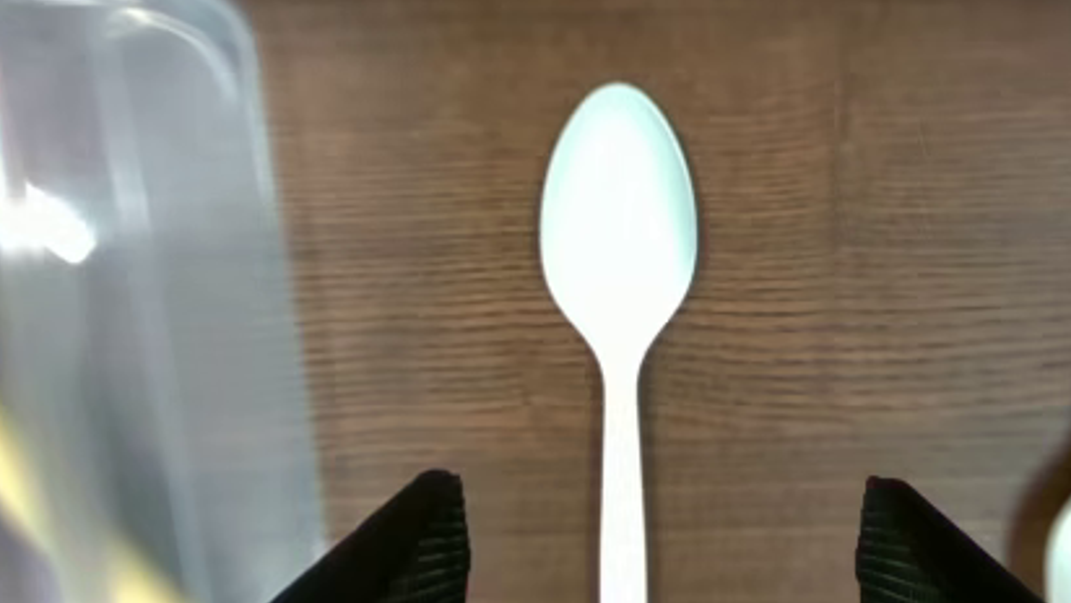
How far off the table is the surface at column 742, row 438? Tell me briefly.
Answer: Its height is 0.0 inches.
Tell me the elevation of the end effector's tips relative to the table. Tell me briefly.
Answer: The drop is 4.4 inches.
